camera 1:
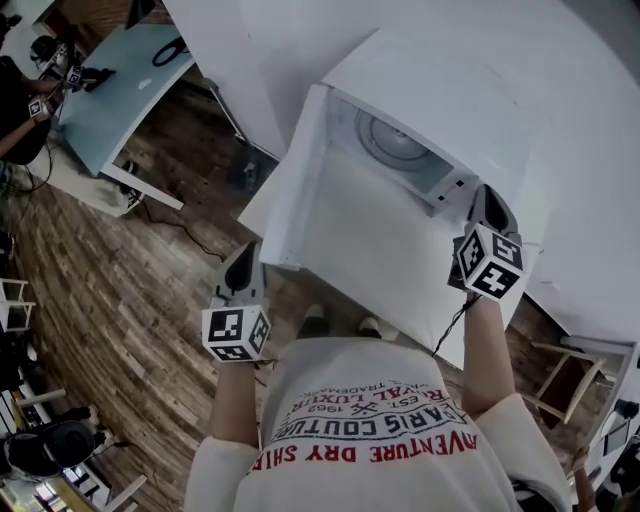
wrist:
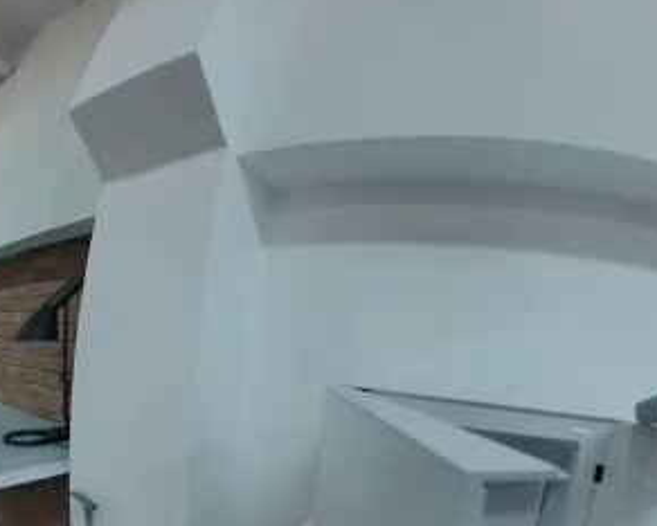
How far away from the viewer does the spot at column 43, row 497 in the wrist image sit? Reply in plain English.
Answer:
Approximately 83 centimetres.
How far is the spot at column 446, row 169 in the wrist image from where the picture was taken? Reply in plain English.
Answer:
About 74 centimetres from the camera.
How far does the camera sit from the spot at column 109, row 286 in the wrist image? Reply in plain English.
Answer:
The spot at column 109, row 286 in the wrist image sits about 73 centimetres away.
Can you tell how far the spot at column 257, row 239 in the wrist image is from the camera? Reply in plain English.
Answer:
Somewhere near 83 centimetres.
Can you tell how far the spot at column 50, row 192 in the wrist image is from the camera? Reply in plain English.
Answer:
That's 107 centimetres.
